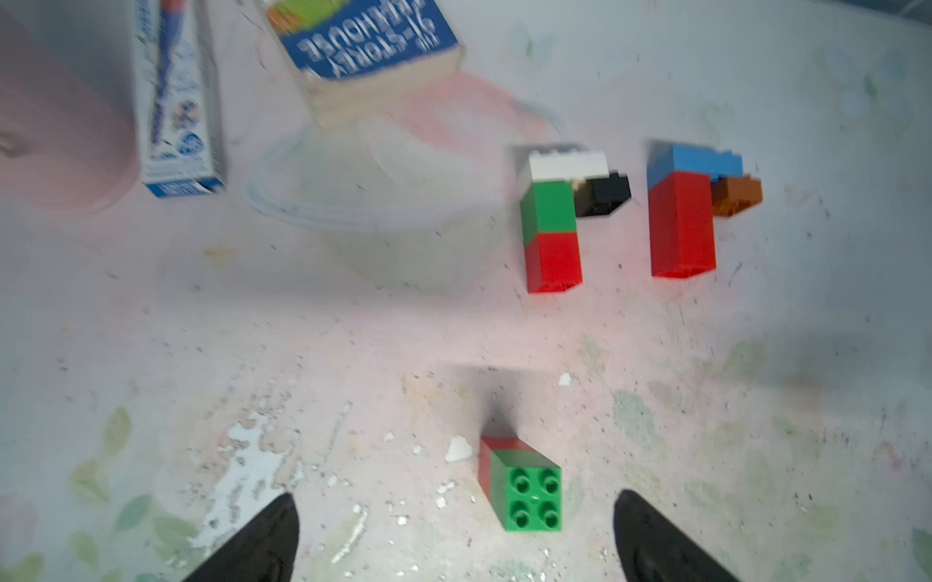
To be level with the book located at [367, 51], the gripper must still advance 246 millimeters.
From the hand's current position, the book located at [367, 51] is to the left.
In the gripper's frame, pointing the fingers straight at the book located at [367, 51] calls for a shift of 68 millimeters left and 142 millimeters up.
